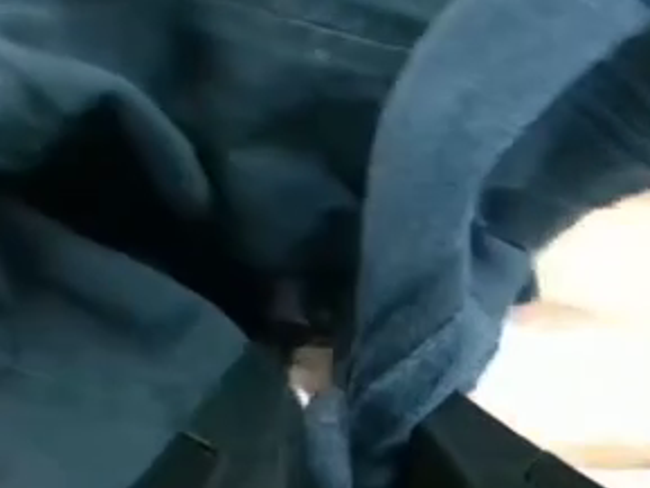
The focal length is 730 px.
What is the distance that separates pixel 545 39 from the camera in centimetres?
8.7

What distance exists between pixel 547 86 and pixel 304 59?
0.261 ft

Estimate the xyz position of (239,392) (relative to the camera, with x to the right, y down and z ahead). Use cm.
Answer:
(-1.1, 1.8, 8.9)

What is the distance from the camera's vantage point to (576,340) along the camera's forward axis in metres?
0.31

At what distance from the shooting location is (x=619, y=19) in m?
0.09

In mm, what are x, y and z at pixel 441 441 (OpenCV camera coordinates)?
(12, 21, 77)

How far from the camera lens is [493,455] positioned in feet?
0.24

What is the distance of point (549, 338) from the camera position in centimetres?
31.2

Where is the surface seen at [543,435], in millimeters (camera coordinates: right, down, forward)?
(93, 82, 310)

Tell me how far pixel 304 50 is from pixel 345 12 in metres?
0.01

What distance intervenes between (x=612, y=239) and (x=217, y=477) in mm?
282

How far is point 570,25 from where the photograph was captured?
8.8 centimetres

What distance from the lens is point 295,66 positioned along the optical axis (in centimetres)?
15.7

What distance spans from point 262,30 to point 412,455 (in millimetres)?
103

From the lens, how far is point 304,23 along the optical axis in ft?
0.50

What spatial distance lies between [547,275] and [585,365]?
0.139 ft

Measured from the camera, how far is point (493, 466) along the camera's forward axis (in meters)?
0.07
